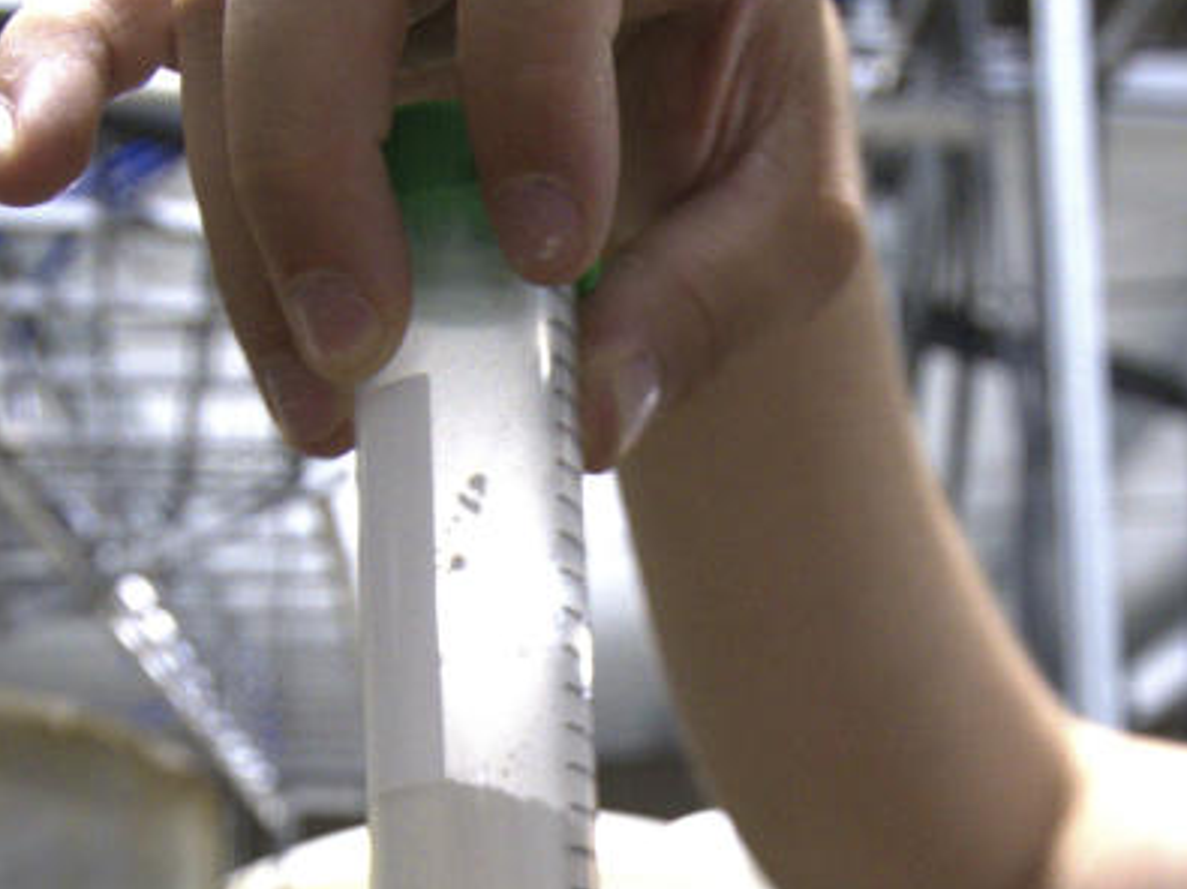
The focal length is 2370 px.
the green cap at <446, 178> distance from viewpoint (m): 0.30
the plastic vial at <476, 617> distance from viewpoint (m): 0.27
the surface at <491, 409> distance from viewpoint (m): 0.29
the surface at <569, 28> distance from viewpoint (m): 0.29
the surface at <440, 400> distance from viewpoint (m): 0.29
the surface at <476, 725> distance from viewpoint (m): 0.27
